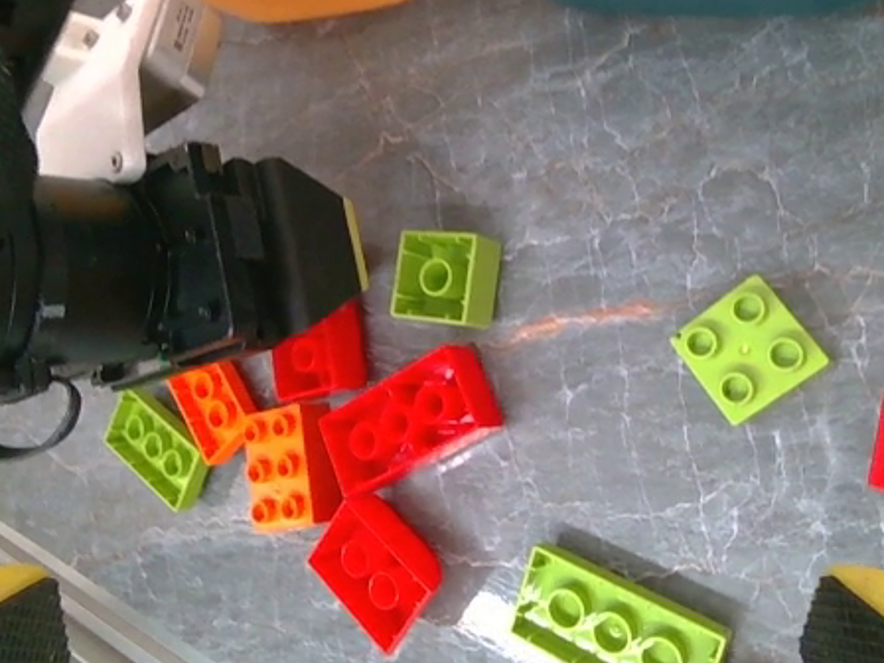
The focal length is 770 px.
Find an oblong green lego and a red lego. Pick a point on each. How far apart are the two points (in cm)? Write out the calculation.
Oblong green lego: at (622, 632), depth ≈ 24.0 cm
Red lego: at (375, 573), depth ≈ 27.5 cm
Difference in the image plane ≈ 8.0 cm
Depth difference = 27.5 - 24.0 = 3.5 cm
Total distance = √(difference in the image plane² + depth difference²) = √(8.0² + 3.5²) = 8.7 cm
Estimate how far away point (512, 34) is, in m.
0.292
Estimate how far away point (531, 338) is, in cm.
27.5
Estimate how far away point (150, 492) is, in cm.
37.9
